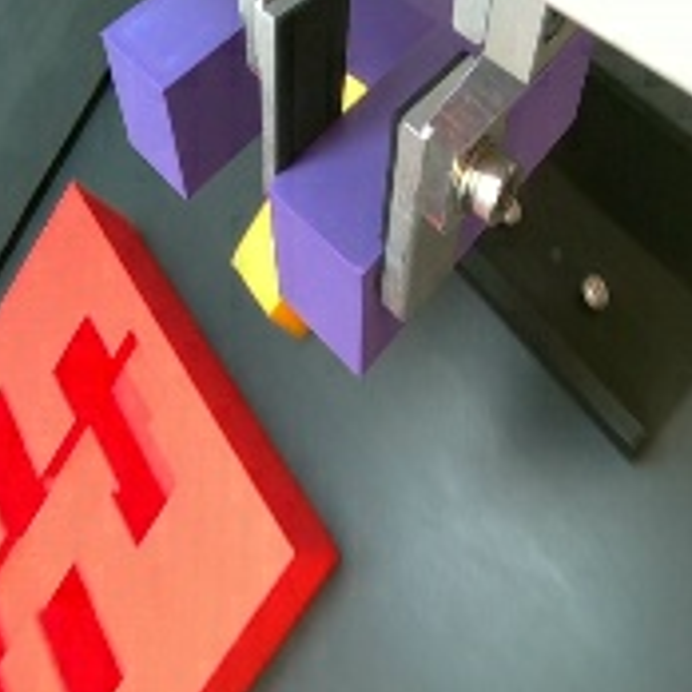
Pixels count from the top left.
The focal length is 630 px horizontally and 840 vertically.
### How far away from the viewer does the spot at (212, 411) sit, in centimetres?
roughly 30.8 centimetres

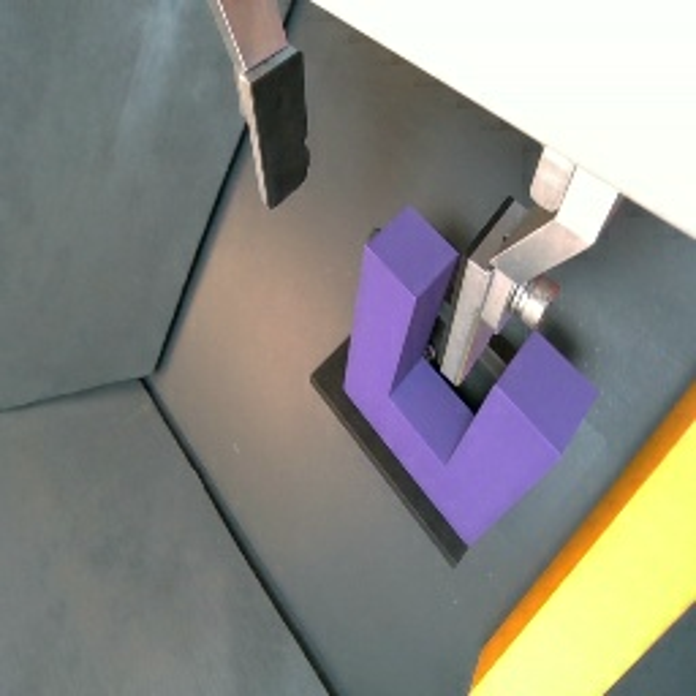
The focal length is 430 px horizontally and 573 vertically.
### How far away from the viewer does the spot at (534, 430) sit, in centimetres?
roughly 15.6 centimetres

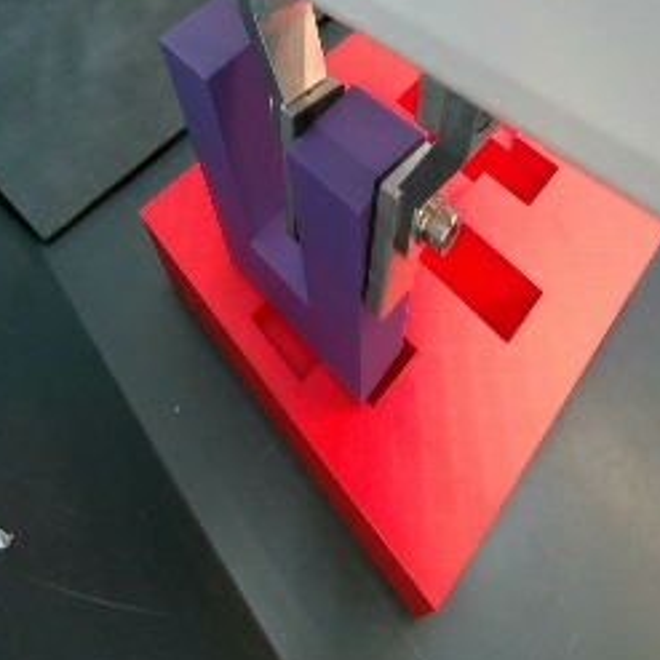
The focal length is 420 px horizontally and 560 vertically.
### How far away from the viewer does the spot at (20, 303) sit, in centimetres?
roughly 23.1 centimetres

